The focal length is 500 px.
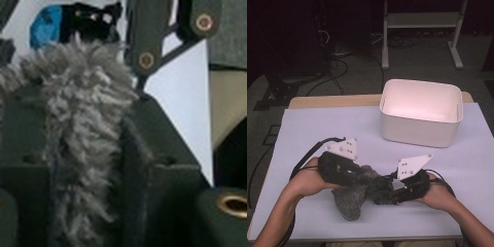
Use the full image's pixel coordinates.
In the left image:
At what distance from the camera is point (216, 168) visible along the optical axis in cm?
41.2

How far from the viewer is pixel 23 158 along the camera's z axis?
8.2 cm

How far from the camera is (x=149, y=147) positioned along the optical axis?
8.7cm

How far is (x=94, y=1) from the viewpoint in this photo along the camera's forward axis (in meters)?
0.320

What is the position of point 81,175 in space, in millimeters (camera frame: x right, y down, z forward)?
(-8, 10, 93)

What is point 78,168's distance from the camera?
0.094 metres

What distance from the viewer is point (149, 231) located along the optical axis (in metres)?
0.083

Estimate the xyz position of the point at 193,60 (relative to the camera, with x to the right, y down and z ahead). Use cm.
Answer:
(4.1, -3.9, 31.7)

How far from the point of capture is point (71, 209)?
0.300 ft

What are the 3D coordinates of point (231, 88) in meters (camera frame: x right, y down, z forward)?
(0.091, -0.031, 0.454)

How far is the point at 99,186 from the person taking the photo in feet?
0.306

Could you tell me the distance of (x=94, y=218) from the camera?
3.61 inches
